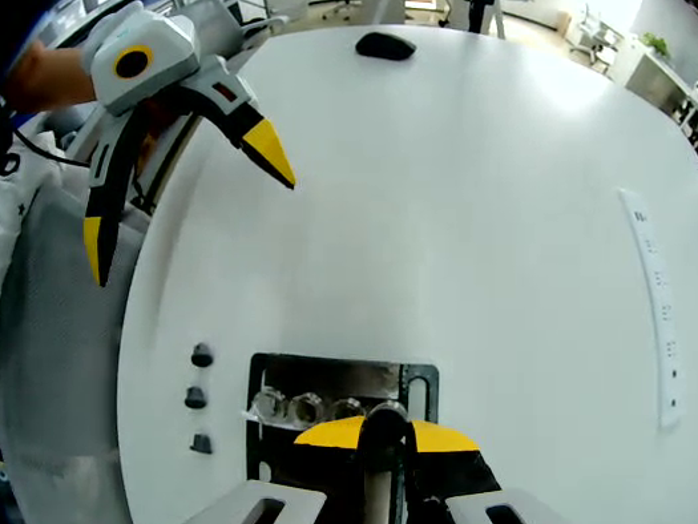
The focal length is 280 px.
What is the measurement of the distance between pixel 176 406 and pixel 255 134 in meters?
0.219

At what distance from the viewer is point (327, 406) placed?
136mm

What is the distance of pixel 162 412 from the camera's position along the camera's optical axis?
7.24 inches

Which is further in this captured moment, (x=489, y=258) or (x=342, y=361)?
(x=489, y=258)

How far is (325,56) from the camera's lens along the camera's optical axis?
0.376 m

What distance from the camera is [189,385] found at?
0.193 m

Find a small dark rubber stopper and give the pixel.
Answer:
(384, 415)

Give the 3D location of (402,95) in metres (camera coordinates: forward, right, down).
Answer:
(0.306, 0.060, -0.212)

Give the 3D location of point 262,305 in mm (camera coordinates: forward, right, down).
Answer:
(213, -68, 33)

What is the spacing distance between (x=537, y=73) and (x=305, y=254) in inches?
19.94

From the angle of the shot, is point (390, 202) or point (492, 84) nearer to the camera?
point (390, 202)

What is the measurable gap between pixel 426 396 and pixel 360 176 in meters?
0.195

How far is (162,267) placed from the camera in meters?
0.242

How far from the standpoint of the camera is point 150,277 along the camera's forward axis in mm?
241

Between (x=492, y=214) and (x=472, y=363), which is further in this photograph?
(x=492, y=214)

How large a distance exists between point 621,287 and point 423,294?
0.212 meters

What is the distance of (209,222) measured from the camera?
0.835 ft

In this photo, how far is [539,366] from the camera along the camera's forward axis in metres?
0.168
